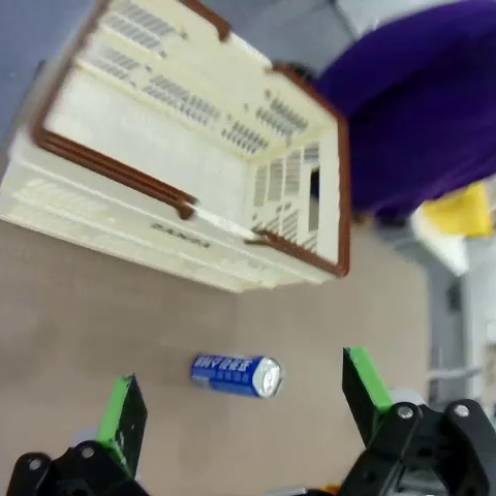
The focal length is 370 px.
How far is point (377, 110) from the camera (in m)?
0.637
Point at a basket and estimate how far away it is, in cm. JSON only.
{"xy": [119, 177], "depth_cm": 26.4}
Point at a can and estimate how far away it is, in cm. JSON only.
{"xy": [236, 376], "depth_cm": 43.4}
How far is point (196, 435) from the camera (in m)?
0.501
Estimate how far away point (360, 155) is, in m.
0.714
